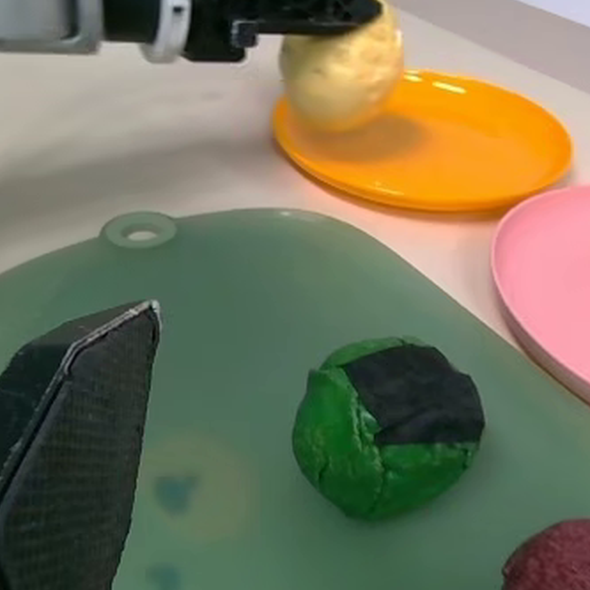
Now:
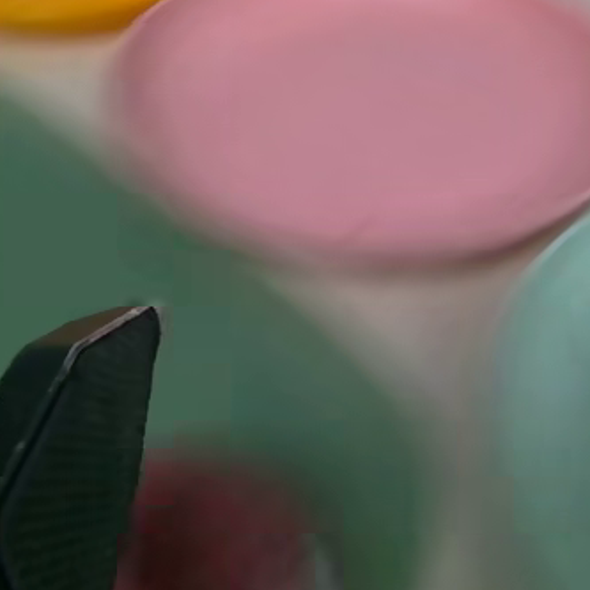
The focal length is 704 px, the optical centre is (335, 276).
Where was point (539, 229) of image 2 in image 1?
out of view
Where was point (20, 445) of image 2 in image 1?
on the gripper
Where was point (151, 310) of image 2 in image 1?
on the gripper
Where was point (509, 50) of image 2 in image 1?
out of view
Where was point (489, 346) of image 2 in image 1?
out of view
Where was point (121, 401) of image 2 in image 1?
on the gripper
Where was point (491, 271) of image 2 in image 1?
out of view
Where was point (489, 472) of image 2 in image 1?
out of view
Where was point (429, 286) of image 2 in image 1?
out of view
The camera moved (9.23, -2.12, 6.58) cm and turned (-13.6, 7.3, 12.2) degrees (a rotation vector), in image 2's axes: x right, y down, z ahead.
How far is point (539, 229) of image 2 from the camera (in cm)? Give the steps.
Same point in image 1: out of view, so can't triangulate
Depth by eye ≈ 22.0 cm
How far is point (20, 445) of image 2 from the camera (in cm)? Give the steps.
Same point in image 1: it moves with the camera, so can't triangulate
Depth by eye ≈ 6.1 cm
